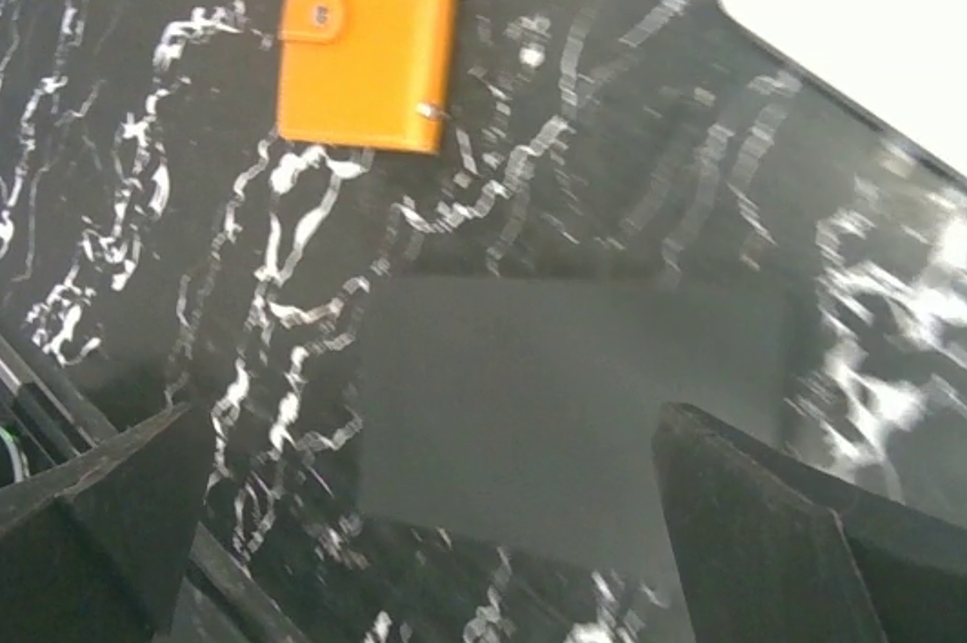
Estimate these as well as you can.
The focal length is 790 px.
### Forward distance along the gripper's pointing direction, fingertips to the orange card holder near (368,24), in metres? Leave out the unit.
0.219

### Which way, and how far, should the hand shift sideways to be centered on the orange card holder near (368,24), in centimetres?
left: 2.5

